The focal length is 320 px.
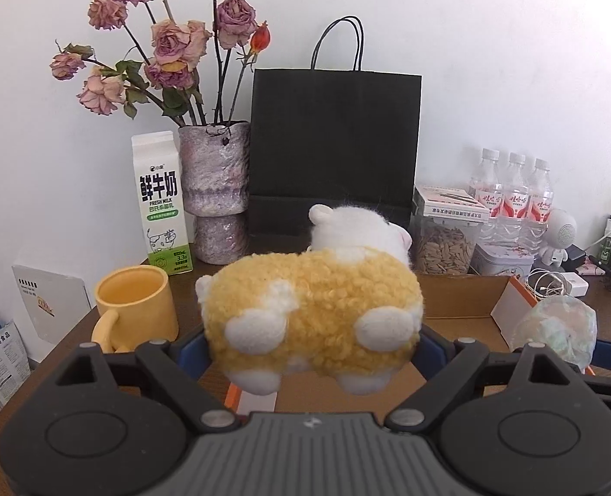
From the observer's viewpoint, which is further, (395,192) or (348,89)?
(395,192)

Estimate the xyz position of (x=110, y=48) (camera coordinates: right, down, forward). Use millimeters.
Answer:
(-435, -438, 516)

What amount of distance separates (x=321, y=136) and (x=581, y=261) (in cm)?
63.0

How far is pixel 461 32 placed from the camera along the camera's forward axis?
0.448 meters

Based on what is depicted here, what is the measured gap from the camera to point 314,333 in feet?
0.363

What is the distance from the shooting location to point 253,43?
1.030 ft

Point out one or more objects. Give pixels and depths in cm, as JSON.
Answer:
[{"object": "yellow mug", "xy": [136, 306], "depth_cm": 30.8}, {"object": "box", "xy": [458, 297], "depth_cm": 40.2}, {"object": "milk carton", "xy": [160, 202], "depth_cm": 46.6}]

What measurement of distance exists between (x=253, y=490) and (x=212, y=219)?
51.9 cm

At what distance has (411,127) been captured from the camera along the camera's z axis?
42.6 cm

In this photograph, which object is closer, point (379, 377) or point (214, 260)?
point (379, 377)

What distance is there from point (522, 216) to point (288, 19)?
574 millimetres

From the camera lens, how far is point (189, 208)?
1.668 feet

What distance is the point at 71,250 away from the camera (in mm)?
734

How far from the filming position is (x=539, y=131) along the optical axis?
1.620ft

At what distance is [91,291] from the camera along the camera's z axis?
2.551ft

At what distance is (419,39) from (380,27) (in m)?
0.074

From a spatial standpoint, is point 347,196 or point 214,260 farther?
point 214,260

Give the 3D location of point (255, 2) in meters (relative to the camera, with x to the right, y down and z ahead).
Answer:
(-0.097, -0.456, 0.470)
